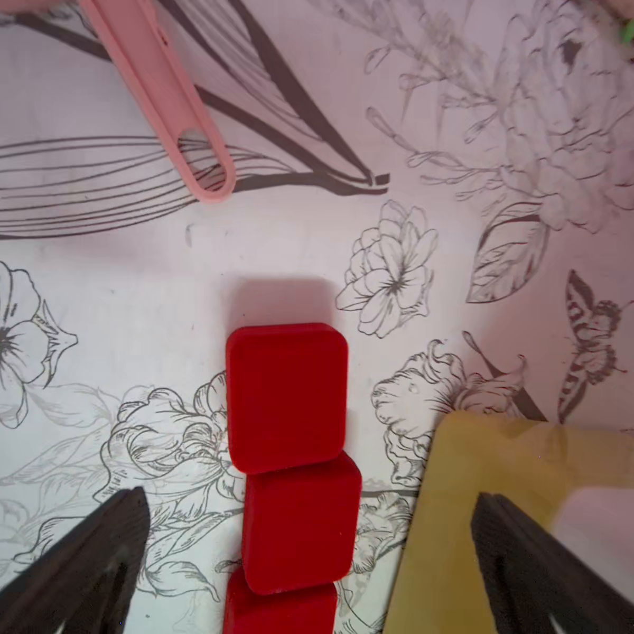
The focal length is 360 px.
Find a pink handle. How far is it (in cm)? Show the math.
Pixel: (174, 99)
Opposite edges: (140, 105), (188, 77)
Span in pixels = √((188 - 140)² + (105 - 77)²) = 56 px
Physical span ≈ 2.1 cm
Distance = focal length · physical span / span in pixels = 360 · 2.1 / 56 = 13.5 cm
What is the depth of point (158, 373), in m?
0.155
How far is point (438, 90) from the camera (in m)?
0.175
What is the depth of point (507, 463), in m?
0.163
